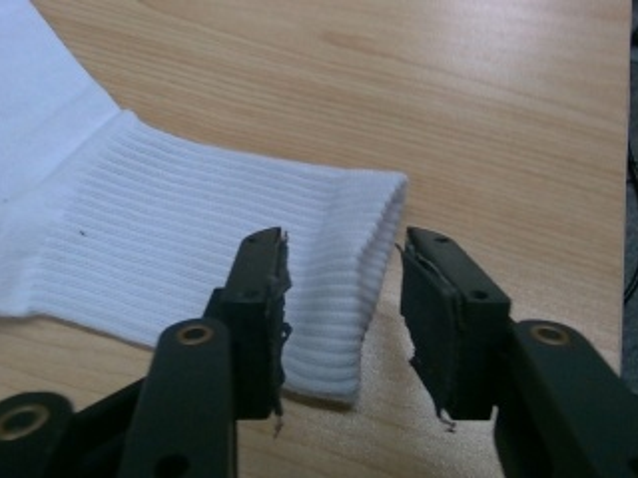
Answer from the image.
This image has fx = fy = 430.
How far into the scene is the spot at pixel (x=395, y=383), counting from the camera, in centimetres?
Approx. 12.5 cm.
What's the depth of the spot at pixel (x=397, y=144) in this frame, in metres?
Approx. 0.158 m.
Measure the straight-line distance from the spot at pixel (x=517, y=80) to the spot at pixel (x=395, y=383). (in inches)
Approx. 4.9 in.
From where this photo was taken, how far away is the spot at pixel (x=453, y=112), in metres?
Approx. 0.163 m.
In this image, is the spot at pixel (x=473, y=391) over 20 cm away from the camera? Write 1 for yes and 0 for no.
0
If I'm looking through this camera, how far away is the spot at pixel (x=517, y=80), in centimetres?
Approx. 16.9 cm.
